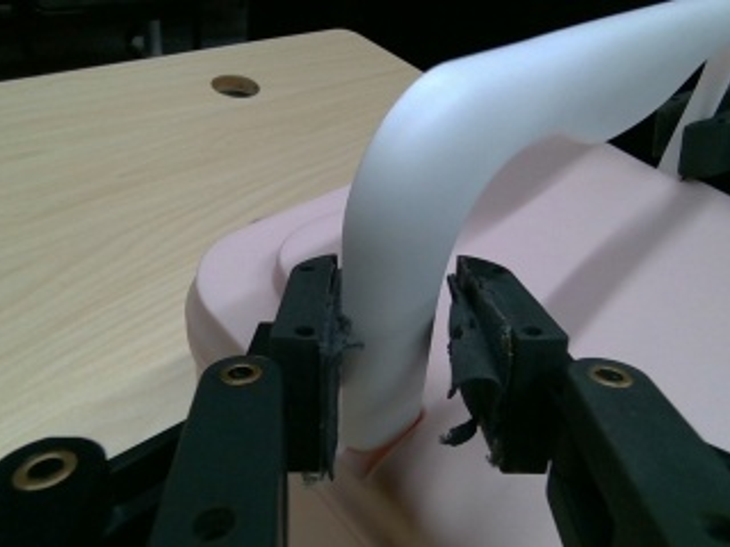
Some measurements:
### Next: the surface at <195, 238> or the surface at <507, 422>, which is closer to the camera? Answer in JSON.
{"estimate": "surface at <507, 422>"}

### Find the depth of the surface at <153, 306>. I need it in cm. Answer in JSON.
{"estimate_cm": 30.2}

### how far the surface at <395, 60> from the surface at <142, 76>
I need it in cm. Answer in JSON.
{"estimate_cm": 32.0}

